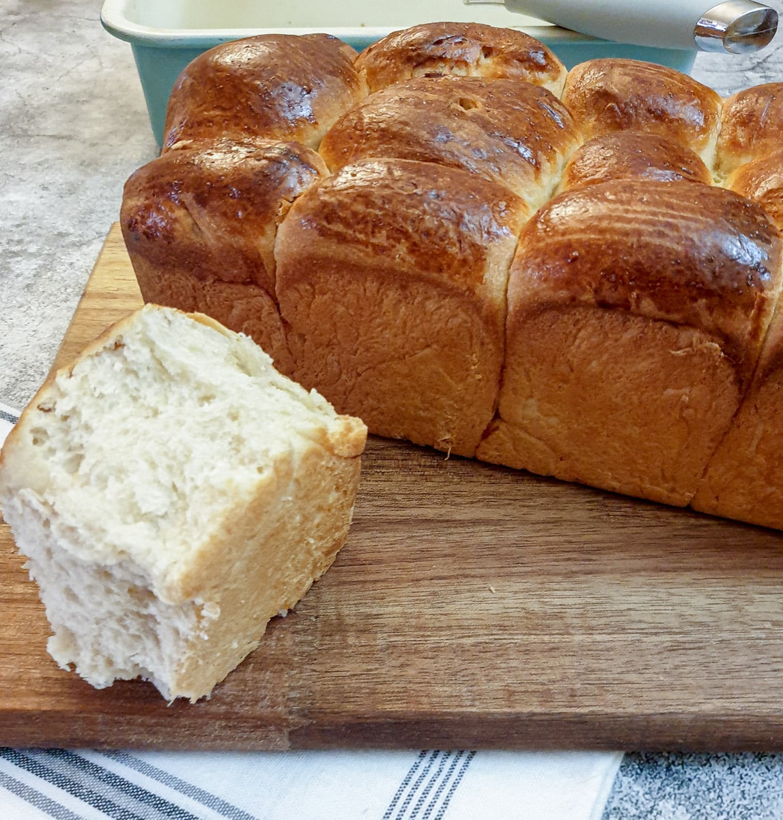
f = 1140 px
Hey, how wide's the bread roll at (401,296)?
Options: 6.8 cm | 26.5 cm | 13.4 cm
6.8 cm
